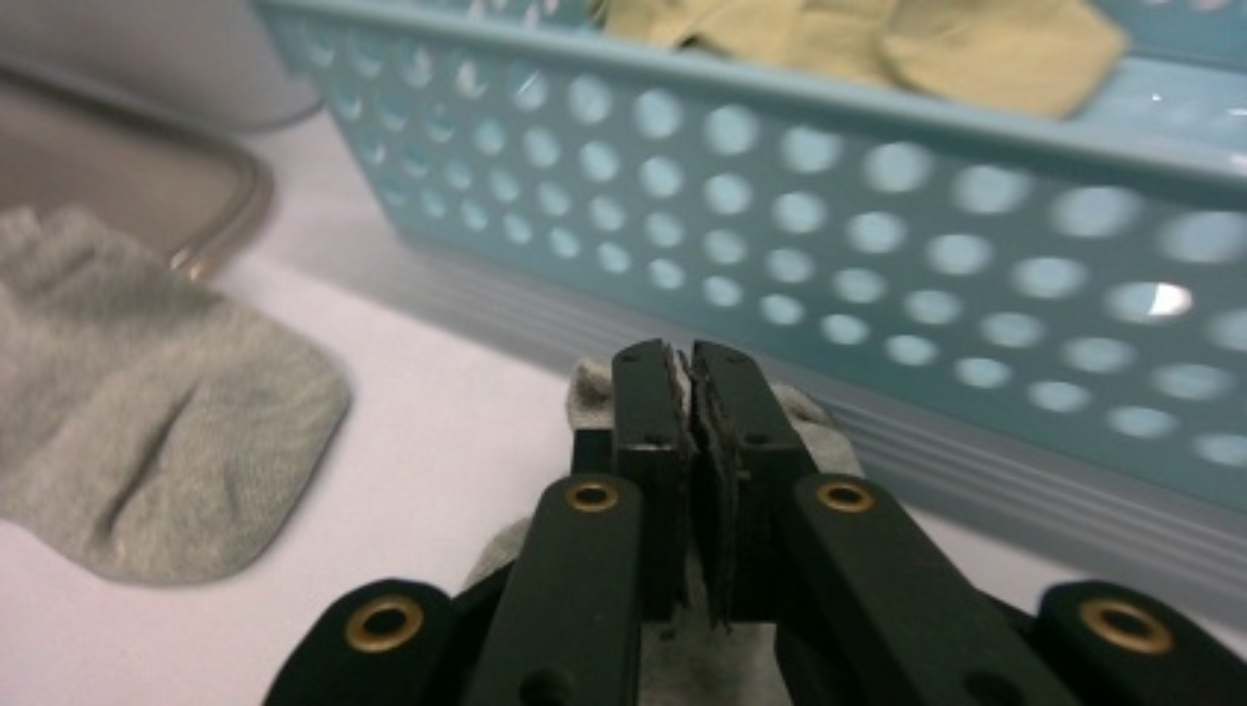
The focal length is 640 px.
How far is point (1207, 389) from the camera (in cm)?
11.5
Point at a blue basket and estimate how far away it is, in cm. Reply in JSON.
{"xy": [883, 189], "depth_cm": 11.3}
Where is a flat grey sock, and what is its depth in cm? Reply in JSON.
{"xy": [133, 428], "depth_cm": 16.1}
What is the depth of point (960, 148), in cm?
10.0
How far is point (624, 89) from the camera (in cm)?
12.2
